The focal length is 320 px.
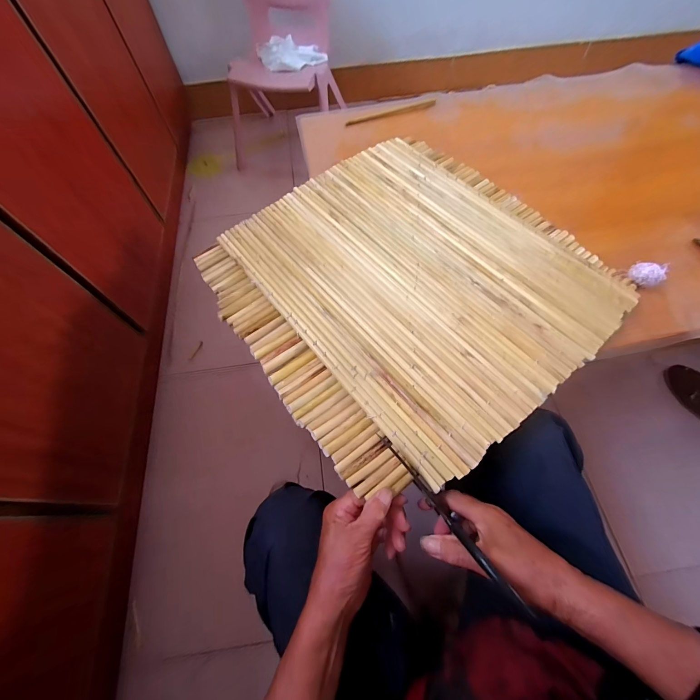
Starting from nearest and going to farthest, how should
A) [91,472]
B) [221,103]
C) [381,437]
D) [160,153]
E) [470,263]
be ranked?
[381,437] < [470,263] < [91,472] < [160,153] < [221,103]

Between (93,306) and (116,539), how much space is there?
44.4 cm

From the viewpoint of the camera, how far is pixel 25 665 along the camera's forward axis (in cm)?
44.9

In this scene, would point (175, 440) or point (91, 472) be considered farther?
point (175, 440)

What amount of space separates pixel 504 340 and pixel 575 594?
9.51 inches

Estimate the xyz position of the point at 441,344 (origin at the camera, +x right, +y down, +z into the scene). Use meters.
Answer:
(0.108, -0.006, 0.386)

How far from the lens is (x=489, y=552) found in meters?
0.26

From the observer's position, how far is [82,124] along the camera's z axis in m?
0.64

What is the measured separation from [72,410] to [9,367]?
123 mm

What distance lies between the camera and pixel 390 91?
57.49 inches

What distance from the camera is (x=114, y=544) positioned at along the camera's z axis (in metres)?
0.61

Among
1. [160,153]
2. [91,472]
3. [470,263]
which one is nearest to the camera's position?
[470,263]

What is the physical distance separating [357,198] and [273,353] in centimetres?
28.1

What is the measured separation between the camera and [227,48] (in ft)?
4.00

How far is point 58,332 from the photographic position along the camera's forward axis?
53.1 cm

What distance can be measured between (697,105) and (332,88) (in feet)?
3.05

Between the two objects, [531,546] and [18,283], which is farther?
[18,283]

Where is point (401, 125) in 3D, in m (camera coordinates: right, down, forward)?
(0.096, -0.418, 0.605)

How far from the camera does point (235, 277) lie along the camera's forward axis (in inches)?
17.88

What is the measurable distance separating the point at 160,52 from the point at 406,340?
1.30 m

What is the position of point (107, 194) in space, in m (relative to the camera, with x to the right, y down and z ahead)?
(-0.515, -0.330, 0.688)

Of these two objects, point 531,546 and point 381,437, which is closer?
point 531,546

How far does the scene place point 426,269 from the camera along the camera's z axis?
0.44 metres
